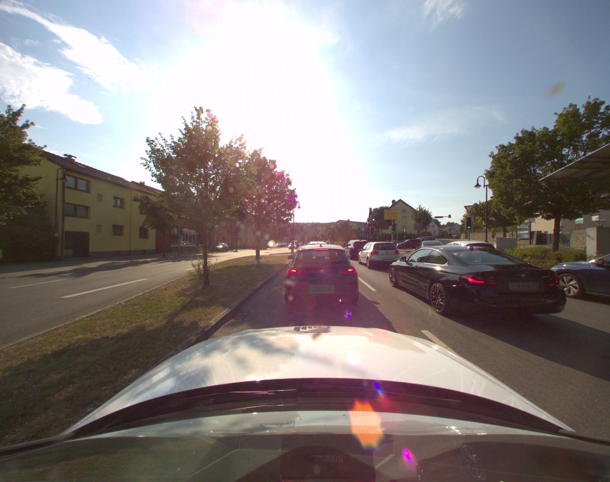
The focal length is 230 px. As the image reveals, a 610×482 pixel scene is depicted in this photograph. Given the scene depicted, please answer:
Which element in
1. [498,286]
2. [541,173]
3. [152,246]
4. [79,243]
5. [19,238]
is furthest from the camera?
[152,246]

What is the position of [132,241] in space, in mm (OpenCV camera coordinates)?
(-18977, 227, 24484)

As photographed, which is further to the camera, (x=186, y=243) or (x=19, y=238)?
(x=186, y=243)

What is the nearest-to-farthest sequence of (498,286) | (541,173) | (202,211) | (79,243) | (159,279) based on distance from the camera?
(498,286) → (202,211) → (159,279) → (541,173) → (79,243)

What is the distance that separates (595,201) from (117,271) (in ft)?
82.8

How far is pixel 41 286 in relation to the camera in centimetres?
833

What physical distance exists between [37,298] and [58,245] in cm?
1571

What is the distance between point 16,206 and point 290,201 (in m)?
14.6

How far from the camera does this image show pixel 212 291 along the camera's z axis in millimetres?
6438

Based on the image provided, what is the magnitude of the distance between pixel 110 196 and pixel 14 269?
10662mm

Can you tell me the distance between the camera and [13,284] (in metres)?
8.87

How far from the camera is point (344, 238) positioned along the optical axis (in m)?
66.5

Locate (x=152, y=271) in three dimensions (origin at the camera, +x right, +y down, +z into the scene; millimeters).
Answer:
(-8311, 1686, 12113)

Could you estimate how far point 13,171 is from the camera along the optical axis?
1191cm

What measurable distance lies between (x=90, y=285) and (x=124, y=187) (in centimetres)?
1964

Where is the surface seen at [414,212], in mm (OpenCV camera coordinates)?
(26911, -6735, 58294)

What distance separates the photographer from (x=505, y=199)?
13.3 meters

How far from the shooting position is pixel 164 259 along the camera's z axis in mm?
21851

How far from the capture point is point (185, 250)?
115ft

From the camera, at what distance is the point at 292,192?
1686 cm

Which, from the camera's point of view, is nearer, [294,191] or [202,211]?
[202,211]

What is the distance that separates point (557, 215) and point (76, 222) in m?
33.5

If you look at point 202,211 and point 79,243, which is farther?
point 79,243
